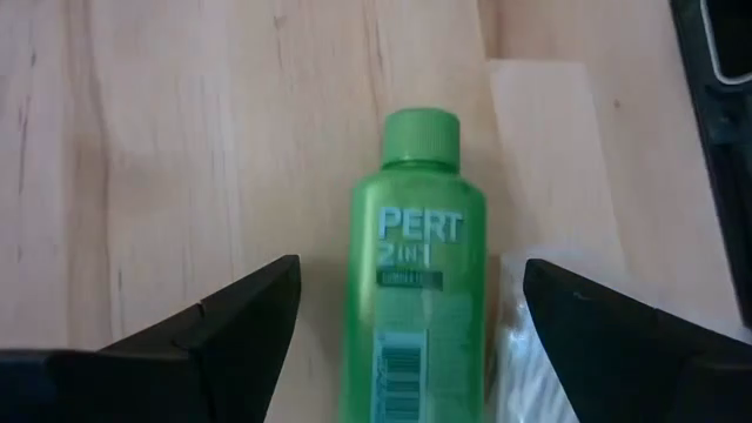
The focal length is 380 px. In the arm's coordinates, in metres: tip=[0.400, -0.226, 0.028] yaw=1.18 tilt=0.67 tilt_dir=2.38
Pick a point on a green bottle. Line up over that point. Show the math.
Green bottle: pixel (416, 266)
Spot straight below the gripper: (413, 281)
Offset right in the picture: about -0.005 m
Offset up in the picture: about 0.002 m
Picture right, in the arm's axes = (cos(yaw), sin(yaw)) = (cos(1.18), sin(1.18)) = (0.381, 0.925)
Picture up, in the arm's axes = (-sin(yaw), cos(yaw)) = (-0.925, 0.381)
Move = offset right * picture right + offset up * picture up = -0.005 * (0.381, 0.925) + 0.002 * (-0.925, 0.381) = (-0.004, -0.004) m
Goal = tip + move = (0.400, -0.226) + (-0.004, -0.004) = (0.396, -0.230) m
Length of the move = sqrt((-0.004)^2 + (-0.004)^2) = 0.006 m
Lined up already (within 0.02 m)? 0.006 < 0.02, so yes
